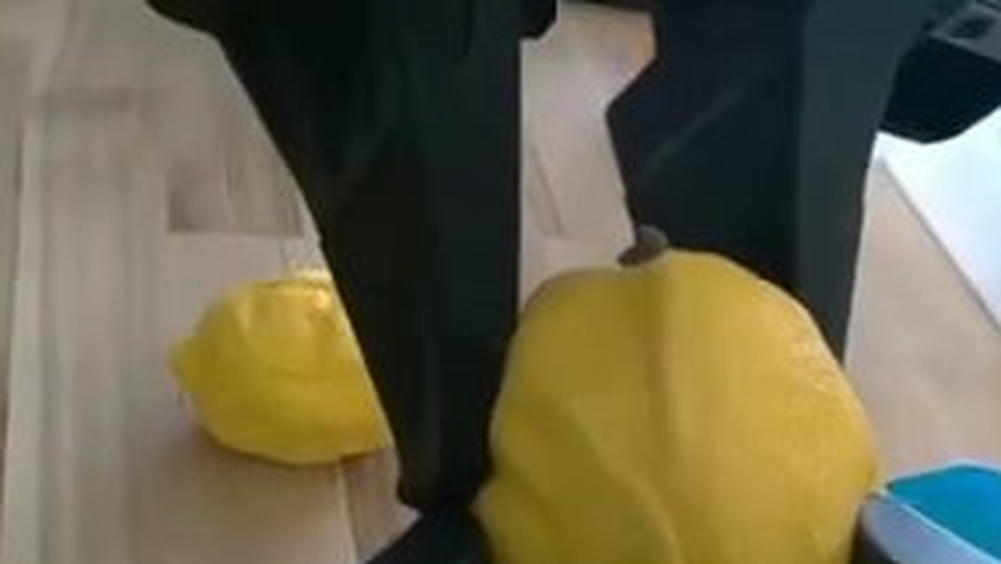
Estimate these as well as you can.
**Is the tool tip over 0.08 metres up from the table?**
Yes.

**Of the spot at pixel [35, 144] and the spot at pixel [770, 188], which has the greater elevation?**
spot at pixel [770, 188]

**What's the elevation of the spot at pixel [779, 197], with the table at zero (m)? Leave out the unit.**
0.194

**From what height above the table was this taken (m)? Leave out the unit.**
0.261

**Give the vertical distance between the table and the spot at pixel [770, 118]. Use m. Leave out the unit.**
0.198

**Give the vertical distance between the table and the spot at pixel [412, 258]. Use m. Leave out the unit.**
0.191

